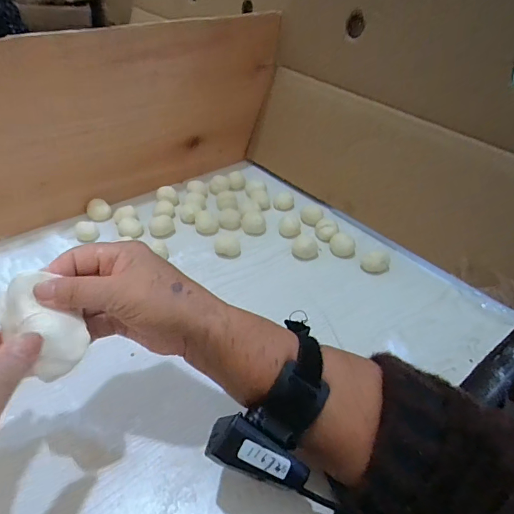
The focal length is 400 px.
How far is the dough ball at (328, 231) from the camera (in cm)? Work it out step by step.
Edge pixels: (335, 221), (318, 239)
Physical size ≈ 3.4 cm
Apparent size = sqrt((335 - 318)^2 + (239 - 221)^2) = 25 px
Distance = focal length * physical size / apparent size = 400 * 3.4 / 25 = 54.4 cm
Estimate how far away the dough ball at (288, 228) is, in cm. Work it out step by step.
Edge pixels: (289, 214), (289, 238)
Physical size ≈ 3.4 cm
Apparent size = 238 - 214 = 24 px
Distance = focal length * physical size / apparent size = 400 * 3.4 / 24 = 56.7 cm
